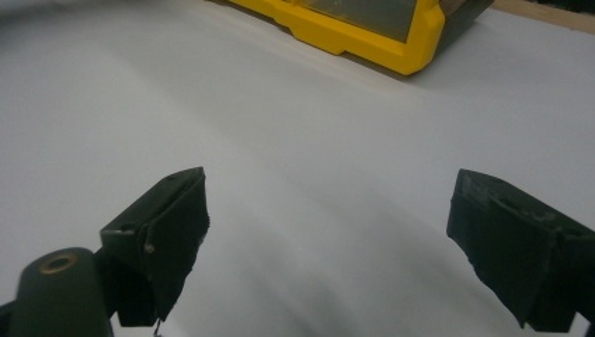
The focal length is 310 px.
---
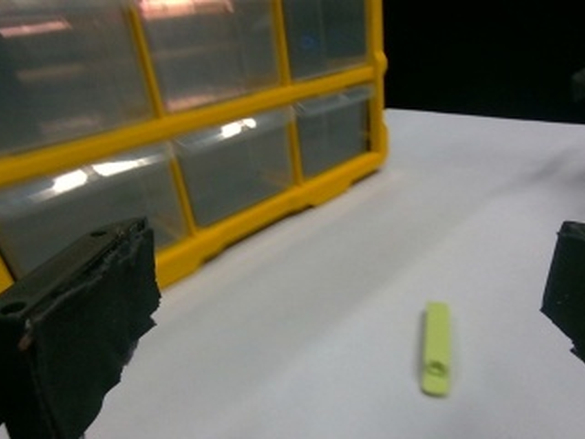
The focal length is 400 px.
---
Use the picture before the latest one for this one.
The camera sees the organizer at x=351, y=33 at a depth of 0.249 metres.
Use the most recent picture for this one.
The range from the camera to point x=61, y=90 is 0.242 metres.
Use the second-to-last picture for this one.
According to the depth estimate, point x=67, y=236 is 0.167 metres from the camera.
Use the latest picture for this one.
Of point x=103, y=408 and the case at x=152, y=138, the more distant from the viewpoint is the case at x=152, y=138.
